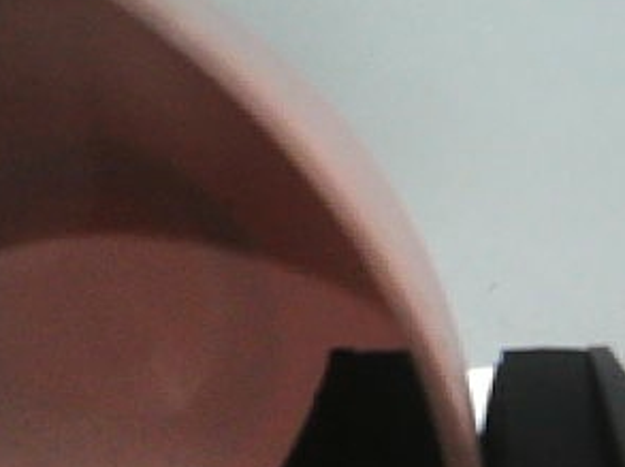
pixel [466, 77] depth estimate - 28 centimeters
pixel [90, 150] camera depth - 17 centimeters
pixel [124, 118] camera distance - 17 centimeters
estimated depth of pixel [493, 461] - 10 centimeters
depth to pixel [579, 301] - 28 centimeters
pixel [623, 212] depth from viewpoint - 28 centimeters
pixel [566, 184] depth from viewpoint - 28 centimeters
